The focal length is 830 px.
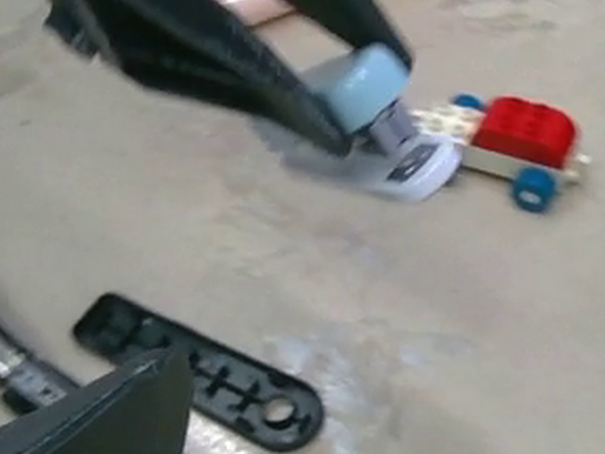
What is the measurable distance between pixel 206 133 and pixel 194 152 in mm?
18

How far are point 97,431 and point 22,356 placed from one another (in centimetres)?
37.2

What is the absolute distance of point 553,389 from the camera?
1.399ft

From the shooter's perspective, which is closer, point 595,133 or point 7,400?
point 7,400

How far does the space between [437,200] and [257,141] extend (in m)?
0.135

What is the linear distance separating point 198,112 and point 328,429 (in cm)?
26.8

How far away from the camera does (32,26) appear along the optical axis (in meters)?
0.696

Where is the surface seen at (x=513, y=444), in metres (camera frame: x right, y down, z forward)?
(0.108, 0.112, 0.411)

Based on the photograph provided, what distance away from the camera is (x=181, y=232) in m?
0.537

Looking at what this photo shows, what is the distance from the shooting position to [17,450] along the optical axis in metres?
0.098

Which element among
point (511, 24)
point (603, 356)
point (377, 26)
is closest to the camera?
point (377, 26)

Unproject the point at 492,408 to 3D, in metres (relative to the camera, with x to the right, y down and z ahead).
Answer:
(0.101, 0.096, 0.426)

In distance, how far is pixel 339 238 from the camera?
0.514m

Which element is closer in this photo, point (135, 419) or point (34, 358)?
point (135, 419)

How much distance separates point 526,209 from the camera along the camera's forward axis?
0.503m

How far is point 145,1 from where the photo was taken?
0.229 m

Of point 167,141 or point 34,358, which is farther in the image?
point 167,141

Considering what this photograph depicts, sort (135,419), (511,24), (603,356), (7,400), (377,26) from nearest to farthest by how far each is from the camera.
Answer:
(135,419), (377,26), (603,356), (7,400), (511,24)

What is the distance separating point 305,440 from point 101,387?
32.0 centimetres

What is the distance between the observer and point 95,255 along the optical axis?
0.534m

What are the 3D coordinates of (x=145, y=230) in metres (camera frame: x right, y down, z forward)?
(-0.096, 0.003, 0.541)

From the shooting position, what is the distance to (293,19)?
65.6 cm

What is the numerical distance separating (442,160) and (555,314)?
21.1 centimetres
